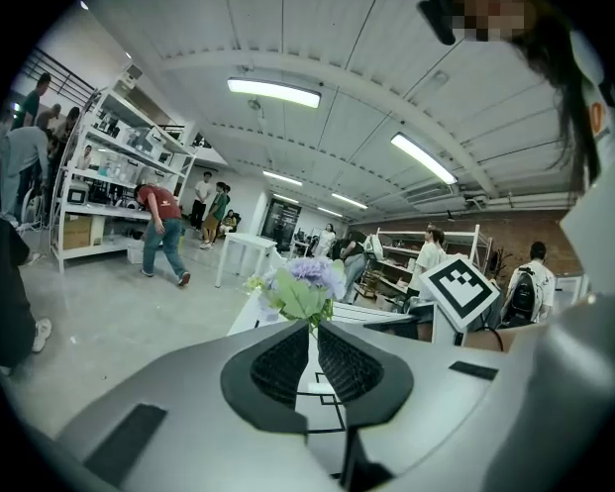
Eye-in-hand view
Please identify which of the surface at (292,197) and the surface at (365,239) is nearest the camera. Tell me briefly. The surface at (365,239) is the nearer one.
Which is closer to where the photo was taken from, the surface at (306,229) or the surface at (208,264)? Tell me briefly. Should be the surface at (208,264).
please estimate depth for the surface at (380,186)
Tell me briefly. Somewhere near 3.53m.
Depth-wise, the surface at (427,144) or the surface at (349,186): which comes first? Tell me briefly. The surface at (427,144) sits closer.
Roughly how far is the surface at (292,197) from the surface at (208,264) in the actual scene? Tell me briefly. They're about 3.35m apart.
